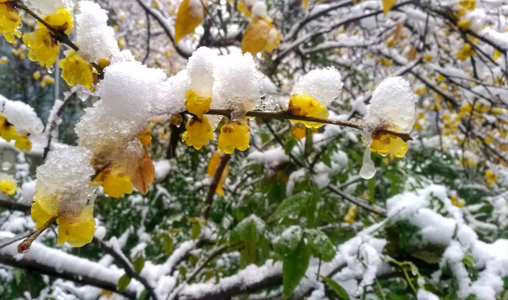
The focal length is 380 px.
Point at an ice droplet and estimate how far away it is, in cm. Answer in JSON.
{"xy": [367, 161], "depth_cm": 21.8}
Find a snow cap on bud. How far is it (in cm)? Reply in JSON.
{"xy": [237, 83], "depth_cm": 20.9}
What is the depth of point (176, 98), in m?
0.208
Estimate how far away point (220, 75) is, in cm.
21.7
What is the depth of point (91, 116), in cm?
19.9
